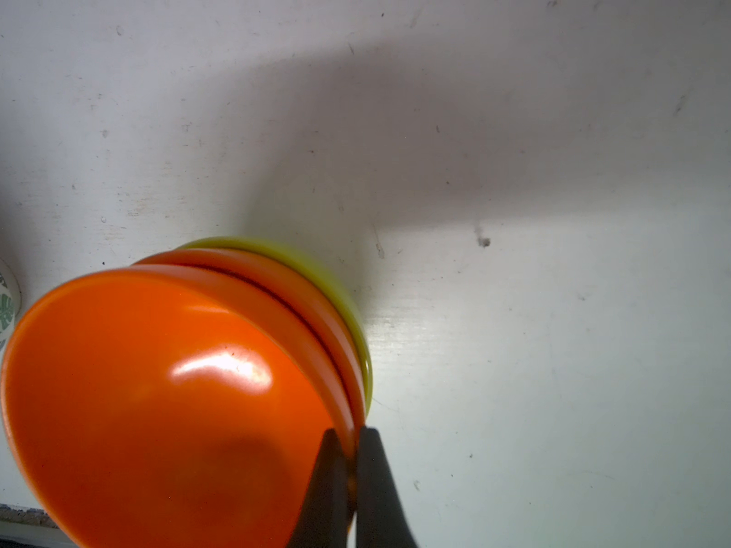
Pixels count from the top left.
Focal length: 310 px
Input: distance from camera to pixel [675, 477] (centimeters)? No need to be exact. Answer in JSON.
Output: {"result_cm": 19}
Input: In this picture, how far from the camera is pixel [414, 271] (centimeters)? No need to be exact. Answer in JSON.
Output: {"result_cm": 17}
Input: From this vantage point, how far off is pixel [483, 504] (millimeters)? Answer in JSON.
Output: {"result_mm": 209}
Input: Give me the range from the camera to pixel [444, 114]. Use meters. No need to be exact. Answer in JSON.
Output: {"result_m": 0.14}
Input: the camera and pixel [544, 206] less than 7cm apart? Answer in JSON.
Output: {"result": false}
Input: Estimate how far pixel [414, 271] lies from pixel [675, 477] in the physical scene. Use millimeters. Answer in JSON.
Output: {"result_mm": 188}
